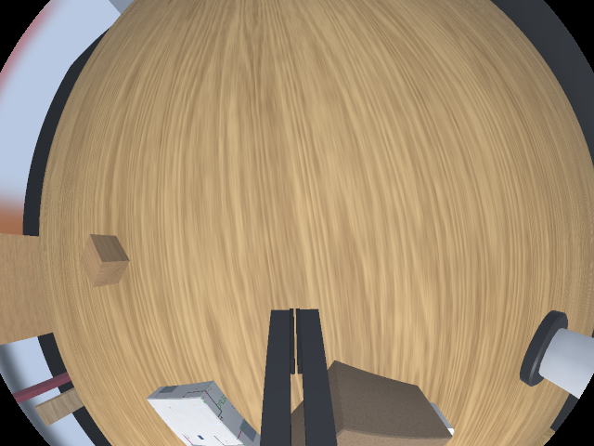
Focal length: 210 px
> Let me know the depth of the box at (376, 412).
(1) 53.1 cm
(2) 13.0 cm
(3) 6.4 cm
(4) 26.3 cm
3
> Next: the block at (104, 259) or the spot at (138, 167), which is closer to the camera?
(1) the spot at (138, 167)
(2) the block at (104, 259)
2
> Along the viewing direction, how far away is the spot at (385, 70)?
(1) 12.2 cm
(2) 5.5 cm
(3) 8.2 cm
1
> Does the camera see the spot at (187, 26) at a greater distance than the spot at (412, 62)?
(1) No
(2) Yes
2
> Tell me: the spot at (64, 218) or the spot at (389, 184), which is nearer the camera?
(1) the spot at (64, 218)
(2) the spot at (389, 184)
2
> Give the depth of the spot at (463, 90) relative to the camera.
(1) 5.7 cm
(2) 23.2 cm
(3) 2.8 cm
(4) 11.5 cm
4
